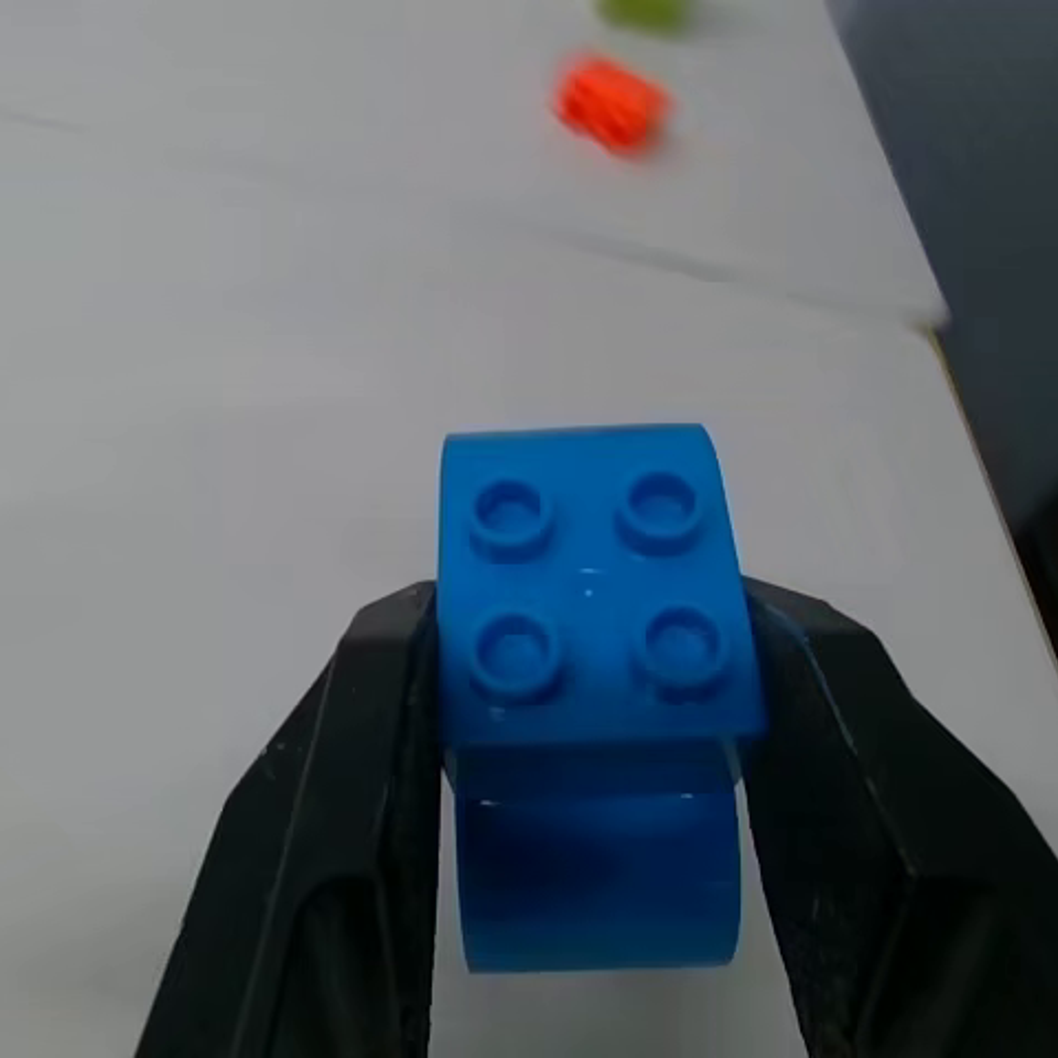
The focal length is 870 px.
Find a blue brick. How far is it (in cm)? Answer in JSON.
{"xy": [600, 673], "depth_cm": 8.2}
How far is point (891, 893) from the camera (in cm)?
6.0
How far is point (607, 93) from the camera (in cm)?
29.9
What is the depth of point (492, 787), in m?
0.086
